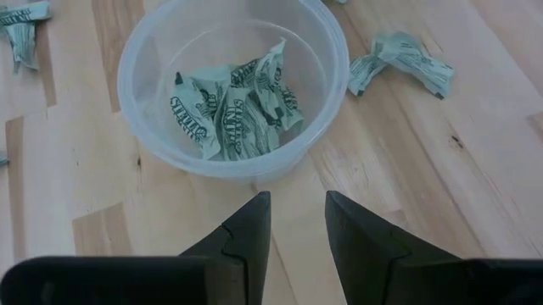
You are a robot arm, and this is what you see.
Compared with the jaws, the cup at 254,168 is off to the left.
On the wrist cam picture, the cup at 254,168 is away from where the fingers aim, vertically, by 1.1 centimetres up.
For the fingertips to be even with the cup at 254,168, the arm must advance 0.9 centimetres.
